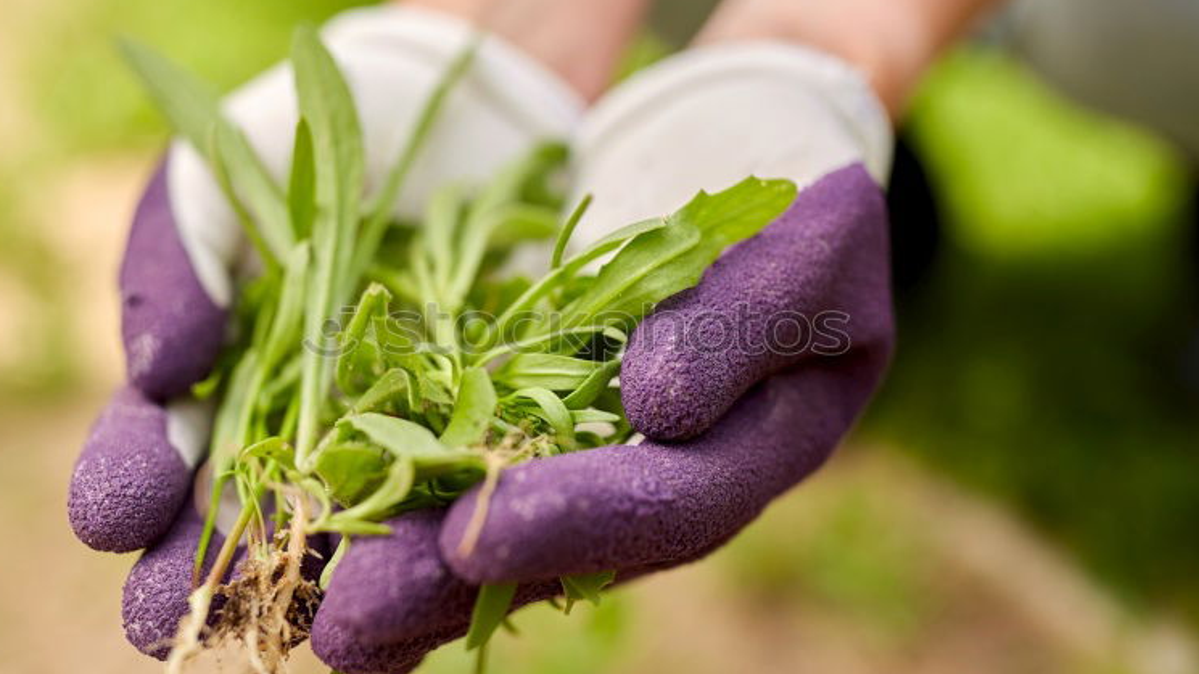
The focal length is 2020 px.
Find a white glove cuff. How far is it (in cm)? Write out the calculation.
Location: (385, 119)
Opposite edges: (169, 197), (539, 65)
Apparent span = √((539 − 169)² + (197 − 65)²) = 393 px
Real span ≈ 11.2 cm
Depth = focal length × real span ÷ apparent span = 2020 × 11.2 ÷ 393 = 57.6 cm
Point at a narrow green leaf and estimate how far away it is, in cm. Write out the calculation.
Location: (327, 209)
Opposite edges: (304, 457), (317, 32)
Apparent span = √((317 − 304)² + (457 − 32)²) = 425 px
Real span ≈ 10.7 cm
Depth = focal length × real span ÷ apparent span = 2020 × 10.7 ÷ 425 = 50.9 cm
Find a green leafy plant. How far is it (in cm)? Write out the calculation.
Location: (404, 346)
Opposite edges: (173, 665), (564, 148)
Apparent span = √((564 − 173)² + (665 − 148)²) = 648 px
Real span ≈ 15.3 cm
Depth = focal length × real span ÷ apparent span = 2020 × 15.3 ÷ 648 = 47.7 cm
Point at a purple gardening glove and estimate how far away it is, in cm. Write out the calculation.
Location: (213, 253)
Opposite edges: (78, 533), (449, 16)
Apparent span = √((449 − 78)² + (533 − 16)²) = 636 px
Real span ≈ 16.2 cm
Depth = focal length × real span ÷ apparent span = 2020 × 16.2 ÷ 636 = 51.5 cm
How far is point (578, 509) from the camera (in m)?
0.424
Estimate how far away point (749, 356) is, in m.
0.466
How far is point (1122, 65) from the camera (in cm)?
74.0
